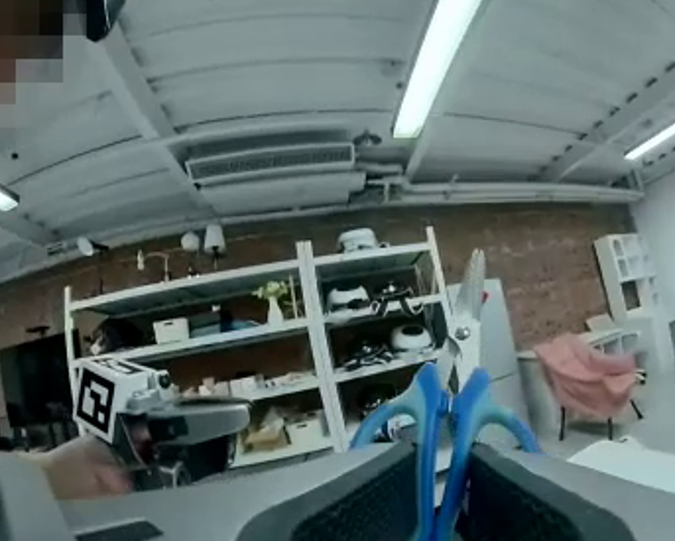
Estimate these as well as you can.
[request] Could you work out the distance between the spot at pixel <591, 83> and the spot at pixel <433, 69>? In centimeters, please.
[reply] 167.1 cm.
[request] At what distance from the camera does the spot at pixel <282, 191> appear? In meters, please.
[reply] 2.757 m.
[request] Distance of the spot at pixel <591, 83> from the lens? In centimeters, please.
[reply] 174.2 cm.
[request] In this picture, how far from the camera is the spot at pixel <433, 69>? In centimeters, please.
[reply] 144.8 cm.
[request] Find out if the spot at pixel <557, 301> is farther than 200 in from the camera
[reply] No.
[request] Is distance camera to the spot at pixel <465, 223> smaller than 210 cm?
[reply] No.
